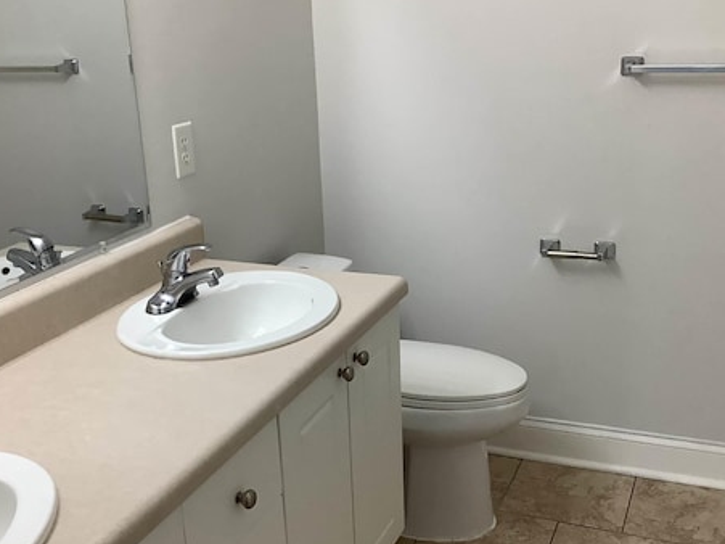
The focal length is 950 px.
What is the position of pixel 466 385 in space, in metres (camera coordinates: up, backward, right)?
(-0.28, -2.35, 0.26)

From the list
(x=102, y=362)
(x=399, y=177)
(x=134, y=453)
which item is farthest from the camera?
(x=399, y=177)

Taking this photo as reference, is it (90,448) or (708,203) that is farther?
(708,203)

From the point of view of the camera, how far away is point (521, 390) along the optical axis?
236cm

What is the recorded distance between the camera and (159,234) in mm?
2091

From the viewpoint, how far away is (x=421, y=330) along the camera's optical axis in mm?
2897

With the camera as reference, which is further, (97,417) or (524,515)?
(524,515)

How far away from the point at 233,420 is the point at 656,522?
5.06 ft

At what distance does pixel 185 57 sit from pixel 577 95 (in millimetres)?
1024

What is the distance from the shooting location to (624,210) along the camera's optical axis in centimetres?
254

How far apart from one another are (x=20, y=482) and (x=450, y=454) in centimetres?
140

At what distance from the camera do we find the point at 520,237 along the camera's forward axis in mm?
2683

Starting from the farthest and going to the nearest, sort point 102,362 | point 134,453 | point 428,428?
point 428,428, point 102,362, point 134,453

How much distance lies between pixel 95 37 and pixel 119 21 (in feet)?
0.23

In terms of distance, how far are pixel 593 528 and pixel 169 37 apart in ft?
5.33

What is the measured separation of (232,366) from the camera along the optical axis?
158 centimetres

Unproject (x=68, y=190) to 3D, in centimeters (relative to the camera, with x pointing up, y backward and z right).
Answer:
(16, -186, -58)

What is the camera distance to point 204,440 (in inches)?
52.7

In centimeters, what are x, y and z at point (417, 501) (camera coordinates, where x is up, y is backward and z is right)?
(-60, -247, 14)

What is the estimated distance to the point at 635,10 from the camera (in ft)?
7.82

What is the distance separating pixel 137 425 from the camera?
1382 mm

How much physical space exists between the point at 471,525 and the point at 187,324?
104cm

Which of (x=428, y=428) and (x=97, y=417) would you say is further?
(x=428, y=428)
